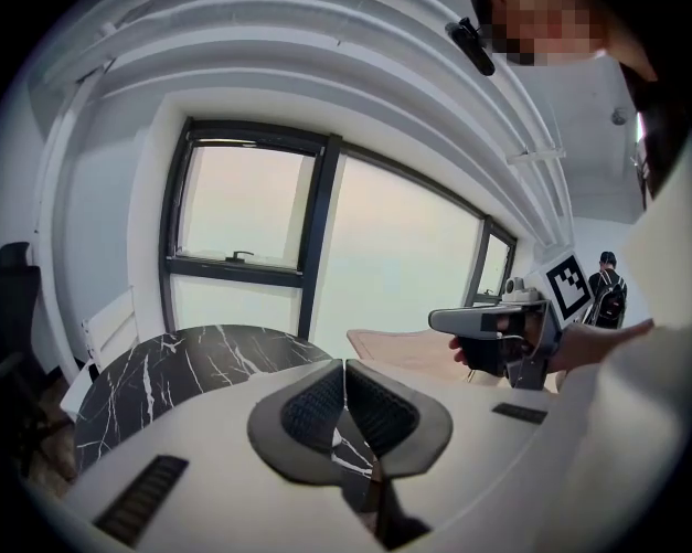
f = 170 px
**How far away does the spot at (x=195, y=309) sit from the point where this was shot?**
approx. 84.3 centimetres

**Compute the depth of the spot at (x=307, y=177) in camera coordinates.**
approx. 89.4 centimetres

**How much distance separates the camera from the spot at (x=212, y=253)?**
approx. 83.9 centimetres

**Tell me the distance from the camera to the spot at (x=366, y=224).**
approx. 109.2 centimetres

